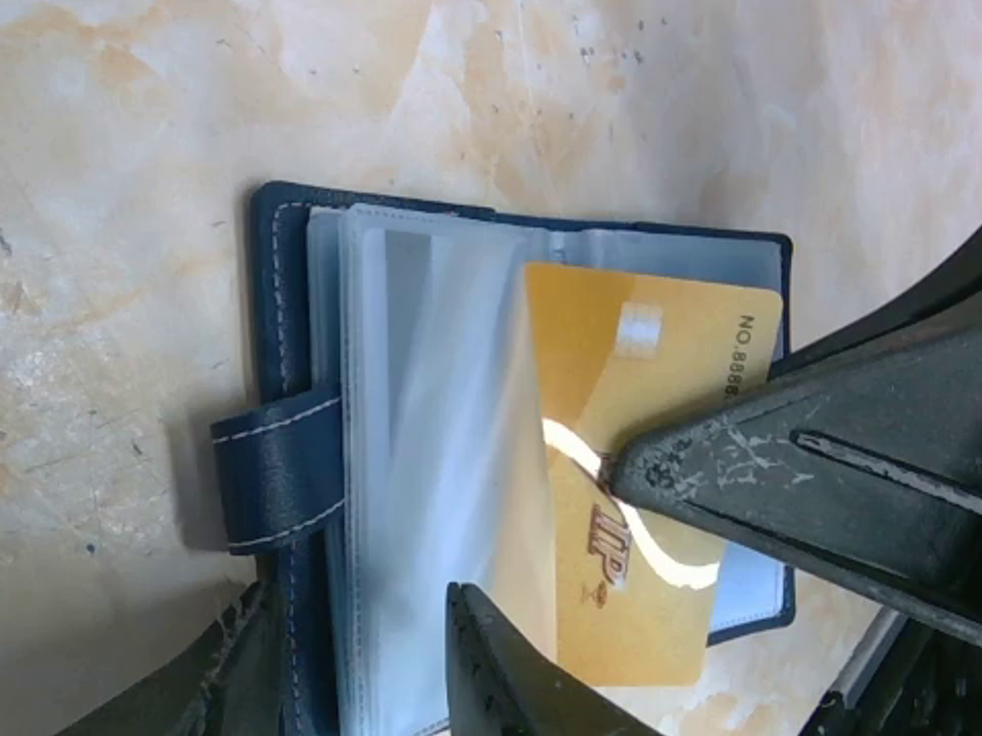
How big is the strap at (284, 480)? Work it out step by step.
Physical span ≈ 2.2 cm
Endpoints: (273, 402), (294, 540)
Span in pixels = √((294 - 273)² + (540 - 402)²) = 140 px
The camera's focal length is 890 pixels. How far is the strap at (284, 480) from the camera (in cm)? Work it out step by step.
Distance = focal length · physical span / span in pixels = 890 · 2.2 / 140 = 14.0 cm
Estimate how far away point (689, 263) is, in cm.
20.6
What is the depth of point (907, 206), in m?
0.318
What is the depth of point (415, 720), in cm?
16.3
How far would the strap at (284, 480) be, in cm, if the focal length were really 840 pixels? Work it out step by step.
Distance = focal length · physical span / span in pixels = 840 · 2.2 / 140 = 13.2 cm
